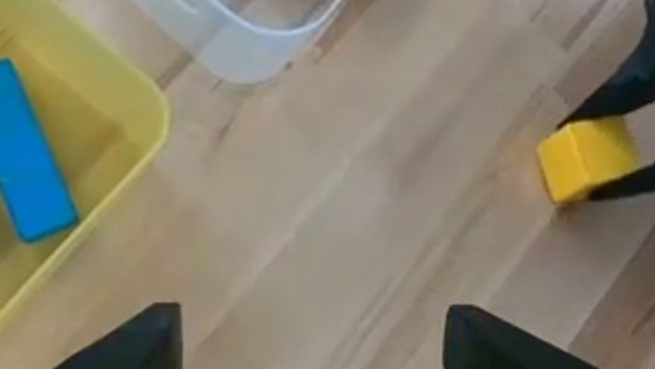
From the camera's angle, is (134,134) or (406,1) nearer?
(134,134)

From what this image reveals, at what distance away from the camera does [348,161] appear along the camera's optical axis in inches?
12.92

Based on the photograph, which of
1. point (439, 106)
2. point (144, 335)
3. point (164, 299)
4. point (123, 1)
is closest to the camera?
point (144, 335)

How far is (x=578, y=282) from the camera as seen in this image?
0.345 metres

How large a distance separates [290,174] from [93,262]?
96mm

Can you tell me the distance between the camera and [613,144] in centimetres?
33.0

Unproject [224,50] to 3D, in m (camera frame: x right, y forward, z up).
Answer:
(-0.043, 0.289, 0.055)

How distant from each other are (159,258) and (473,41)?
187 millimetres

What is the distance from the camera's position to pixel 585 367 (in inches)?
3.41

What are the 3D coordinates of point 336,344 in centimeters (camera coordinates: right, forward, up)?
(0.3, 30.9, -7.1)

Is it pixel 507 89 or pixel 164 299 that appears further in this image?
pixel 507 89

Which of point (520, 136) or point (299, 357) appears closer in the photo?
point (299, 357)

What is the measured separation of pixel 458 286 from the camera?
12.95 inches

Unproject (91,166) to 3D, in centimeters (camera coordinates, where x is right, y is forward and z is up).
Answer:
(-10.4, 30.0, 0.8)

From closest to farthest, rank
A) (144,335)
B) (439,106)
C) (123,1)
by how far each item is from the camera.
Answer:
(144,335), (123,1), (439,106)

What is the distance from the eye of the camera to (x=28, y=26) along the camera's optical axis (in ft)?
0.951

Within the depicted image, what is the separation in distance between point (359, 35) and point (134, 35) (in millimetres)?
107

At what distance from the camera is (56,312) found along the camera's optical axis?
28.3 cm

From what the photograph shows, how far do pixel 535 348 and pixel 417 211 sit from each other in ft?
0.794

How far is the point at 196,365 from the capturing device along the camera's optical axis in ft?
0.960

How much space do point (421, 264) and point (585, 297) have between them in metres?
0.083

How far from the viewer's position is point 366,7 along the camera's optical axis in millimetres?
346

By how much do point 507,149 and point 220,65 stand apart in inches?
5.72
